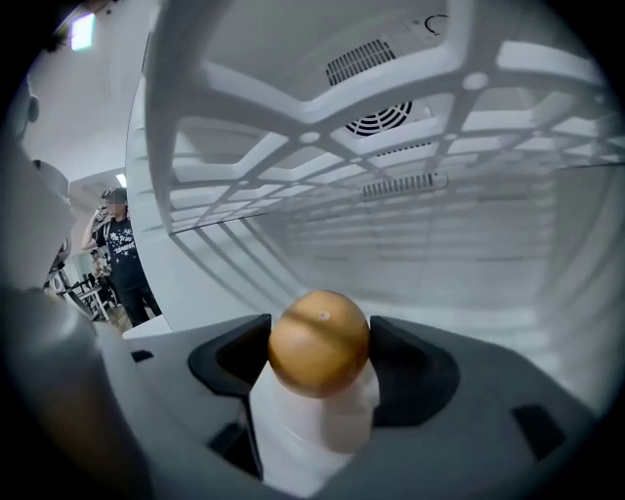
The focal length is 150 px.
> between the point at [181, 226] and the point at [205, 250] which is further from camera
the point at [205, 250]
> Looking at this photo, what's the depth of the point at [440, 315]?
about 149 millimeters
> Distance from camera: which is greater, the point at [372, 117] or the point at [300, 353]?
the point at [372, 117]
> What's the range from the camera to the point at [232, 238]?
about 177 millimeters
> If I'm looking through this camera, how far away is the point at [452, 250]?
about 127 millimeters
